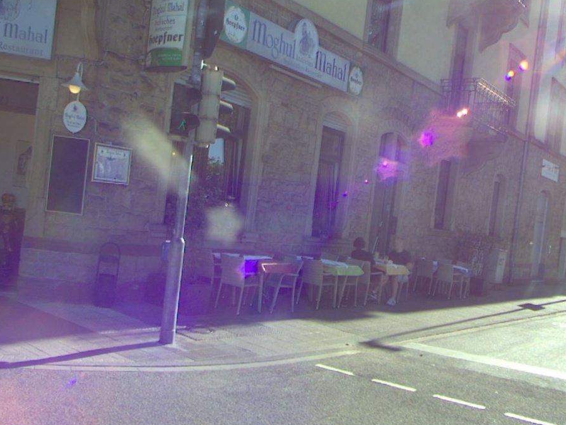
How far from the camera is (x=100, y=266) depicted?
330 inches

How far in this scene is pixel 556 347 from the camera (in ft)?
33.3

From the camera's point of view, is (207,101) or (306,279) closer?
(207,101)

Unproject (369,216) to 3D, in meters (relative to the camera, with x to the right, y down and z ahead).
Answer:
(1.96, 0.10, 13.94)

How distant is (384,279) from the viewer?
12319 mm

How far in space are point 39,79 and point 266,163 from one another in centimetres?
409

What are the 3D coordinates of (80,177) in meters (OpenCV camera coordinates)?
(-2.65, -0.44, 8.26)

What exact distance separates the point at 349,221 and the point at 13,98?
7.20 meters

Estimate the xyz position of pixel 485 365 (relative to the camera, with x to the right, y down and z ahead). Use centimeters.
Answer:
(265, 193, 803)

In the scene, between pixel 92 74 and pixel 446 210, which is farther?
pixel 446 210

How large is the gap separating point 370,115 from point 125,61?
6.43m

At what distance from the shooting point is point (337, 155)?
528 inches

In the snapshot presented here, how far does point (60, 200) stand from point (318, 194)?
24.8 feet

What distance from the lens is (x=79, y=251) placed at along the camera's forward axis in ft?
27.2

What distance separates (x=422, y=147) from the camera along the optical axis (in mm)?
15637

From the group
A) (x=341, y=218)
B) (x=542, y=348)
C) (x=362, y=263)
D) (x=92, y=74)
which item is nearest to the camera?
(x=92, y=74)

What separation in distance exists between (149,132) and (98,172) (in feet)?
3.34

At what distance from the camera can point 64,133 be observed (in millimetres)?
8263

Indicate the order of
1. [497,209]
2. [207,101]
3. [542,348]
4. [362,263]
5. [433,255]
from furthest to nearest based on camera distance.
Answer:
[497,209]
[433,255]
[362,263]
[542,348]
[207,101]

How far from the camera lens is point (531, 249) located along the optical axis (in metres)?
22.9

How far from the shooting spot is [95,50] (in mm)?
8207

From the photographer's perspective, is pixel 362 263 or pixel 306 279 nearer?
pixel 306 279

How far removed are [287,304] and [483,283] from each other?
7.87 m
